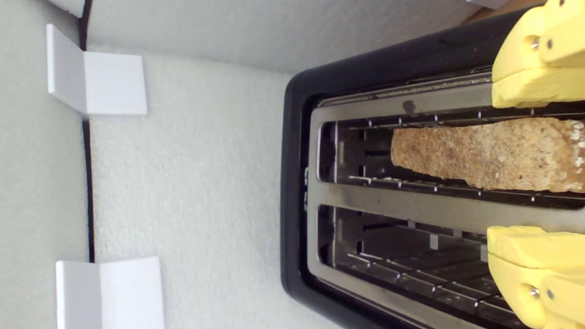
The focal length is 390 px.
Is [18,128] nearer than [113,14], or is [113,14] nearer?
[18,128]

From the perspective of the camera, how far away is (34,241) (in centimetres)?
31.6

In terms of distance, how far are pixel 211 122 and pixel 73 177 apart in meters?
0.169

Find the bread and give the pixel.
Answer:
(489, 152)

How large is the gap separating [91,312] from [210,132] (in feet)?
0.754

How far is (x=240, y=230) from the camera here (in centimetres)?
45.9

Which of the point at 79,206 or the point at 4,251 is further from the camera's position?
the point at 79,206

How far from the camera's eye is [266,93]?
553mm

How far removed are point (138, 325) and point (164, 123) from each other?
21.5cm

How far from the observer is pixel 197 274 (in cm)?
41.6

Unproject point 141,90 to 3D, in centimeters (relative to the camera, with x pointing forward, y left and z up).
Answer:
(45.3, 17.2, 8.4)

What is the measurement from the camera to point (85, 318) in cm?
33.7

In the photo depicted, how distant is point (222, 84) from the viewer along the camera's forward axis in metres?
0.519

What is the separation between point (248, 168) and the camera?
0.493 m

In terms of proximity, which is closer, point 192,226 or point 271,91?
point 192,226

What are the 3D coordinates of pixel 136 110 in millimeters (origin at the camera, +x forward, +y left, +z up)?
(441, 173, 60)

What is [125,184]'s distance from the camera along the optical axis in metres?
0.409

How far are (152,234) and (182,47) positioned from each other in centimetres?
23.1
